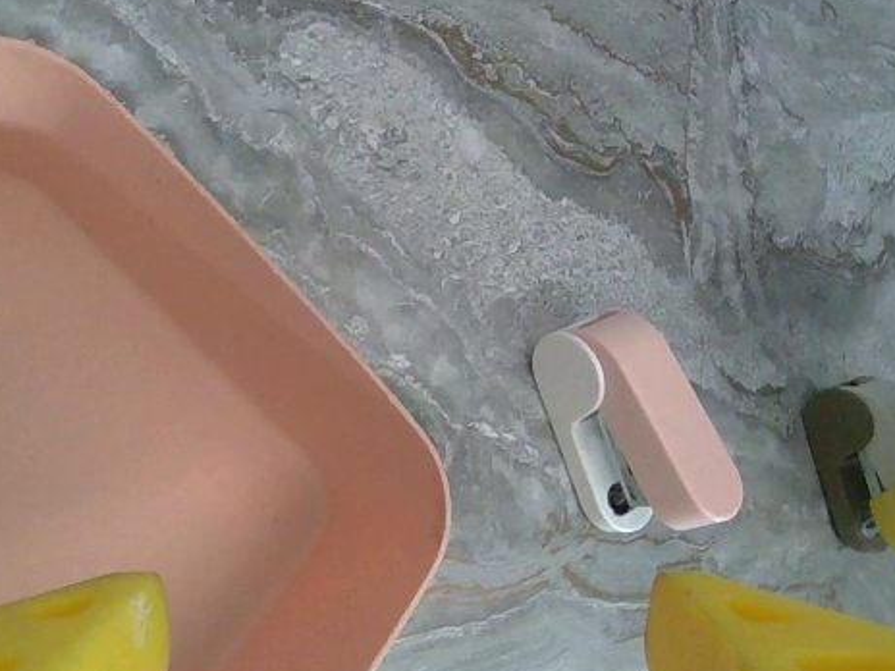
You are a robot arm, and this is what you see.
Q1. Measured side to side, is the stapler at pixel (637, 425) larger than 32 mm? (Y/N)
A1. Y

Q2. Measure the stapler at pixel (637, 425) for me, longest side. Use millimetres. Just the number.
A2. 63

Q3. need distance the pink tray at pixel (396, 531) to the stapler at pixel (637, 425)
Use millimetres. Just the number.
A3. 81

Q4. Ranking the stapler at pixel (637, 425) and the pink tray at pixel (396, 531) by distance from the camera, which comes out farther?
A4. stapler

